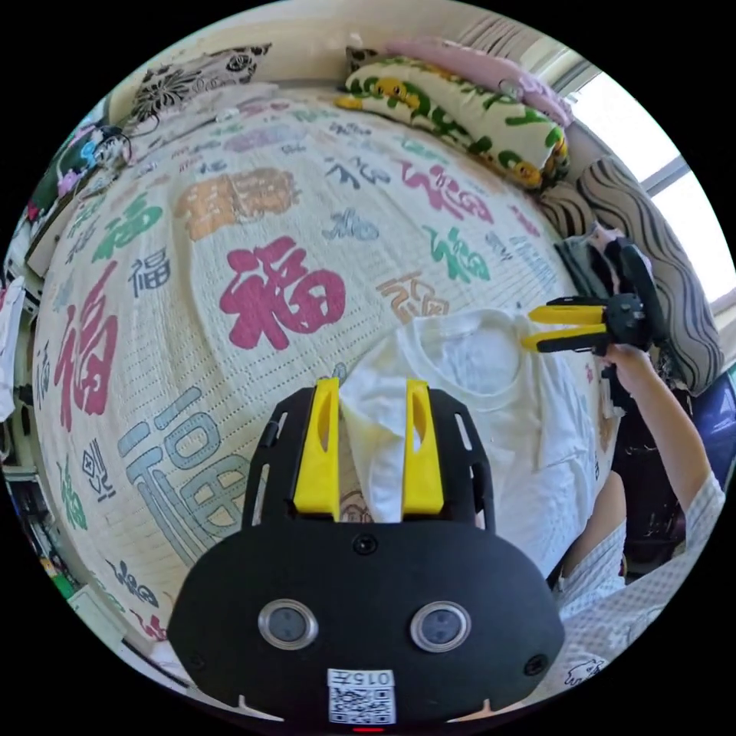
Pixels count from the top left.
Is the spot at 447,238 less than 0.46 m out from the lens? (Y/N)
Y.
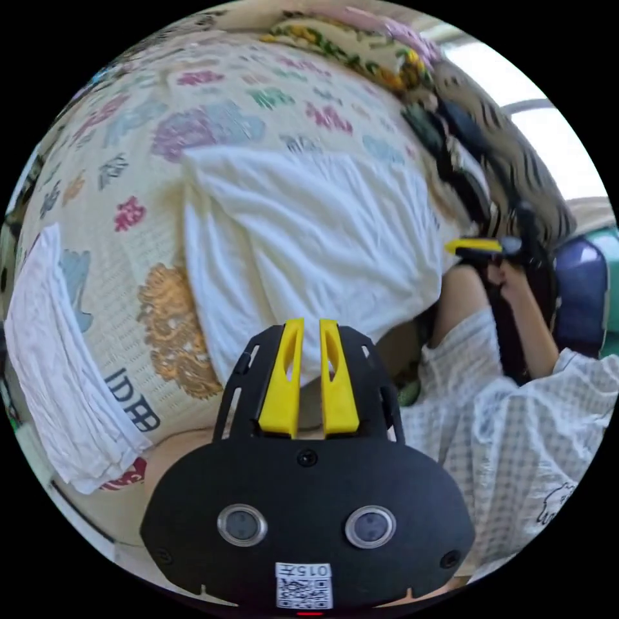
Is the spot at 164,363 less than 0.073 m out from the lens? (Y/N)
N.
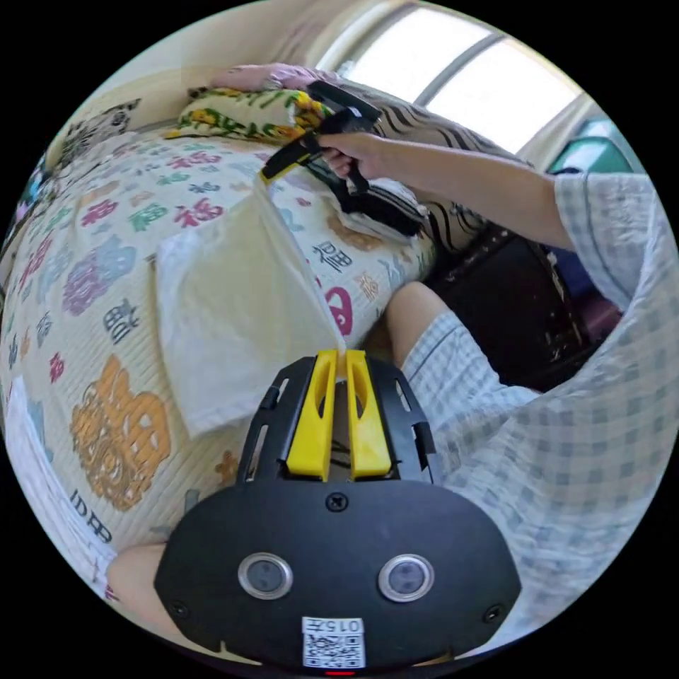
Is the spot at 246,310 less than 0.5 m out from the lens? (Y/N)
Y.
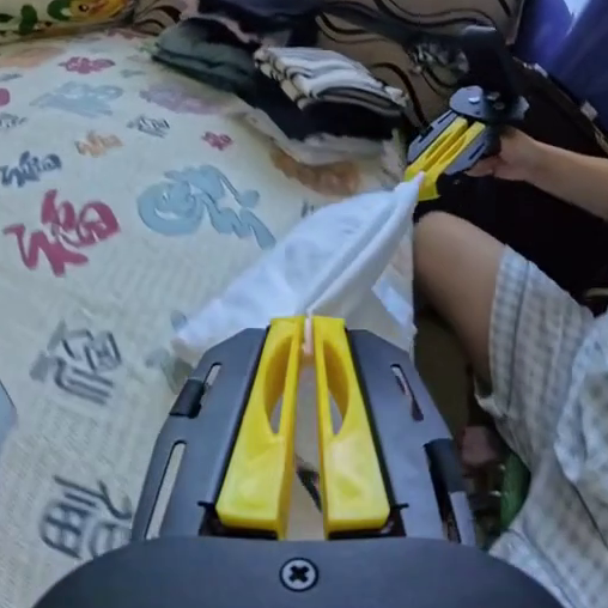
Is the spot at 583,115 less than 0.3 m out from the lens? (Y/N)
N.
